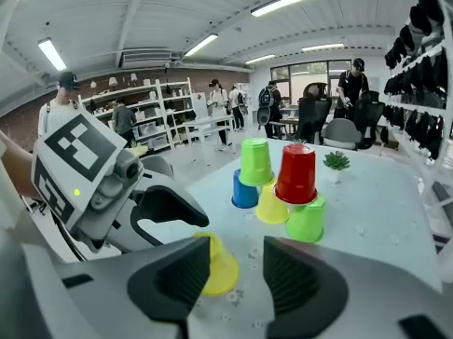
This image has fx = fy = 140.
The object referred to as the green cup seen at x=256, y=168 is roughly 8.6 centimeters long.
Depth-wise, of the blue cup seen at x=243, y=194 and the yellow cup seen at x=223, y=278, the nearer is the yellow cup.
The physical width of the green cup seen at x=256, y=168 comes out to 5.1 centimeters.
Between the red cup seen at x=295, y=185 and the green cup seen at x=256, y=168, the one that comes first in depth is the red cup.
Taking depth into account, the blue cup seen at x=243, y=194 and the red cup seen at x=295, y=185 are 13.8 centimeters apart.
